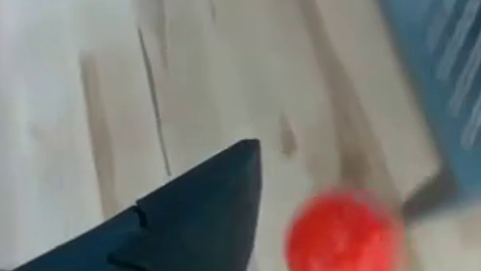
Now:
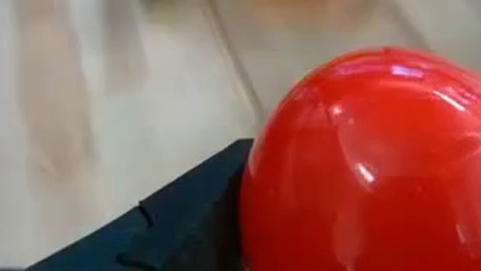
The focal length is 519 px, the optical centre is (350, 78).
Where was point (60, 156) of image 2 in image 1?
out of view
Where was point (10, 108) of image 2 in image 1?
out of view
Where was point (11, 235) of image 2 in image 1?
out of view
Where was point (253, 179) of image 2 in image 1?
on the gripper
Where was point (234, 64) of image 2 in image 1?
out of view
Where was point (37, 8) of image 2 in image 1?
out of view
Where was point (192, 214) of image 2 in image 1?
on the gripper
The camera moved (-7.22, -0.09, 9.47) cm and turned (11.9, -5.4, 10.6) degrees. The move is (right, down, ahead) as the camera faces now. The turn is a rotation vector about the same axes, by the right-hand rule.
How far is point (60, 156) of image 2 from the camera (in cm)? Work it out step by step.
In image 1: out of view, so can't triangulate
Depth ≈ 31.9 cm
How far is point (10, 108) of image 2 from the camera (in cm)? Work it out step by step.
In image 1: out of view, so can't triangulate
Depth ≈ 34.2 cm
